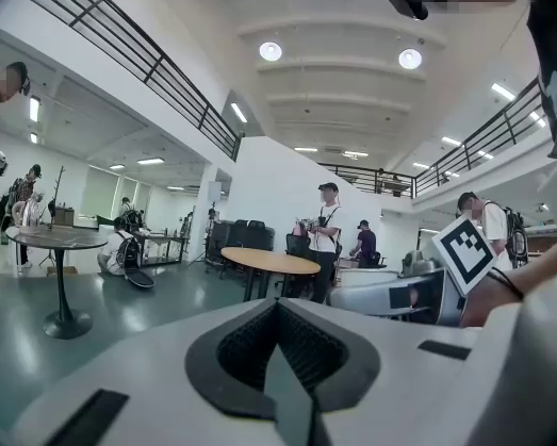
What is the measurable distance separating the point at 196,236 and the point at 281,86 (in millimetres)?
5840

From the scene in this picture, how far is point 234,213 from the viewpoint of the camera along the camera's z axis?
429.9 centimetres

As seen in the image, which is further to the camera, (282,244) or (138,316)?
(282,244)

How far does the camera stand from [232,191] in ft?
14.526

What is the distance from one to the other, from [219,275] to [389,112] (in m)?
7.740

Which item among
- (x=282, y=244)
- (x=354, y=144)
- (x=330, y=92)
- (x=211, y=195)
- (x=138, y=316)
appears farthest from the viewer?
(x=354, y=144)

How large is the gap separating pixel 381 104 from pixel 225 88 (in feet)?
17.727

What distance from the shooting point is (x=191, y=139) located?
2854mm

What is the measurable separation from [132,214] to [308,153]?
8.235m

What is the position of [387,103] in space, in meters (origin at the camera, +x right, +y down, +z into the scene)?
(3.952, -4.330, 4.417)

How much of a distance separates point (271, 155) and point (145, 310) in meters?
4.239

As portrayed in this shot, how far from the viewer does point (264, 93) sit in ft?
17.126

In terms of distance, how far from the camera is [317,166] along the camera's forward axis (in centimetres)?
391.7

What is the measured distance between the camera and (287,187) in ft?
13.197

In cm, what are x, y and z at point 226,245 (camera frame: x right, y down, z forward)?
(-114.7, 49.4, 342.6)

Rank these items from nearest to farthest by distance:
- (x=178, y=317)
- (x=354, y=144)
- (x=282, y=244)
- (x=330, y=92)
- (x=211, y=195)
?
(x=178, y=317)
(x=211, y=195)
(x=282, y=244)
(x=330, y=92)
(x=354, y=144)

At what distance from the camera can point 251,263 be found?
1.145 metres

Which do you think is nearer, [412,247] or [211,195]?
[211,195]

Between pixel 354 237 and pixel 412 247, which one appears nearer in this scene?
pixel 354 237

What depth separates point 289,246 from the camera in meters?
3.078

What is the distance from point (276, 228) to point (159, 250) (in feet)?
8.908

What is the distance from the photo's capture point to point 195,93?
276.7cm

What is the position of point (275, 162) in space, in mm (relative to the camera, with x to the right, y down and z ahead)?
(-82, -1644, 4195)
